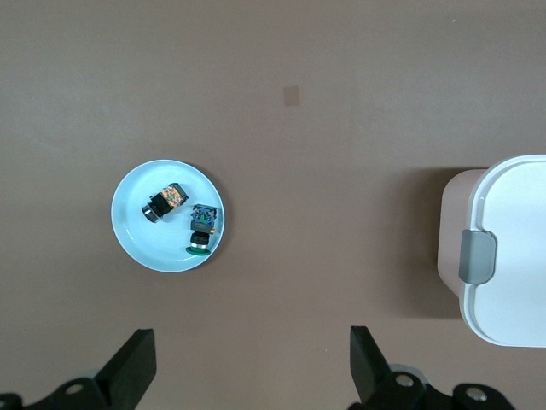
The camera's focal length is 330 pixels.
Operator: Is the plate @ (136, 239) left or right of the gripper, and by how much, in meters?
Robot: Left 0.224 meters.
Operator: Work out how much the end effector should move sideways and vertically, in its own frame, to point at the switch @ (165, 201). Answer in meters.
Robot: Left 0.164 meters; up 0.043 meters.
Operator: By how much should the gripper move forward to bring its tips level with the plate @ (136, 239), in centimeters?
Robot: 38.7 centimeters.
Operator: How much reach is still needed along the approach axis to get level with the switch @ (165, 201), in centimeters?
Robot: 35.8 centimeters.
